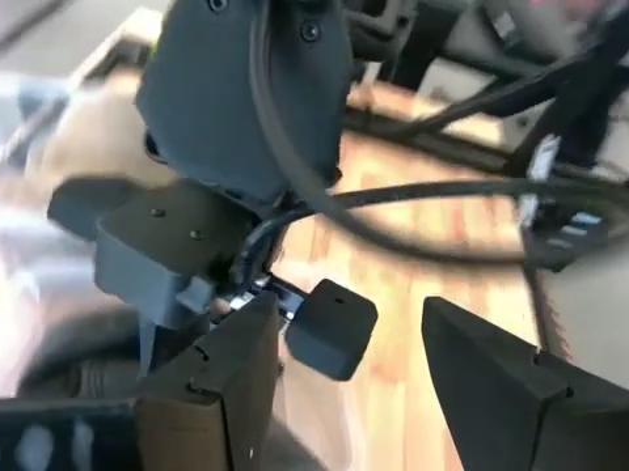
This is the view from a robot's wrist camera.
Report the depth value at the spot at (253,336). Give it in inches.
3.1
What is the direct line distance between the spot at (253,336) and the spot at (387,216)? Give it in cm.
63.3
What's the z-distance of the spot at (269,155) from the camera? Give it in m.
0.146
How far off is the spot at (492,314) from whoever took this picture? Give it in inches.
24.3
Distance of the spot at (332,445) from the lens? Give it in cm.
44.6
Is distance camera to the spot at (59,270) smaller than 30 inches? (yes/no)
yes
